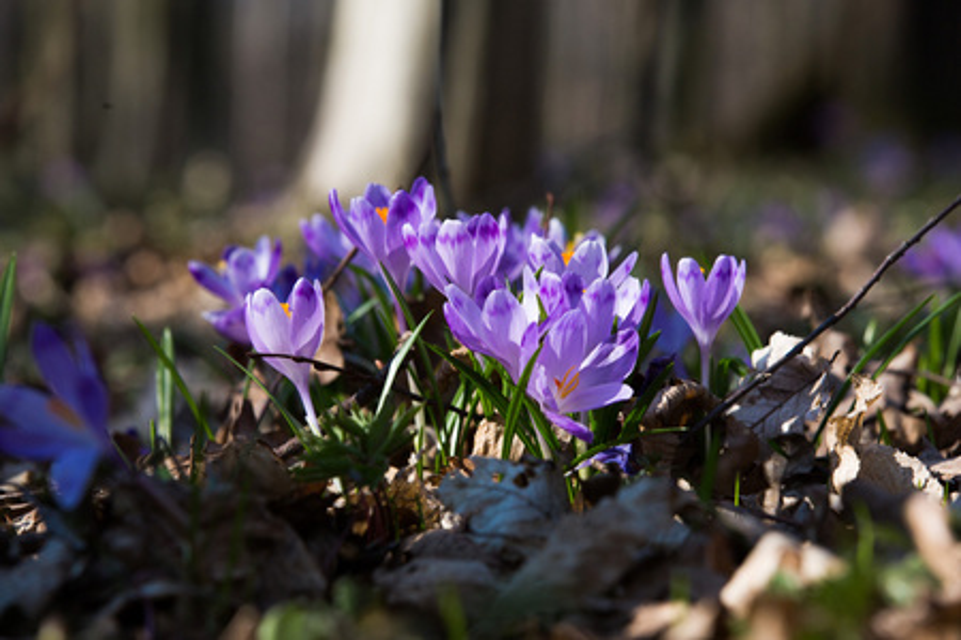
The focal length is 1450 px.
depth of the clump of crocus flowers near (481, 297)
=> Maybe 536 mm.
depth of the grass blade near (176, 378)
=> Maybe 581 mm.
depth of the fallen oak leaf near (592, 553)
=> Maybe 481 mm.
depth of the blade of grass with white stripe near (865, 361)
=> Maybe 578 mm.
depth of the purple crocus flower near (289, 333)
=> Maybe 537 mm.
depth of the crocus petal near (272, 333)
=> Maybe 536 mm.
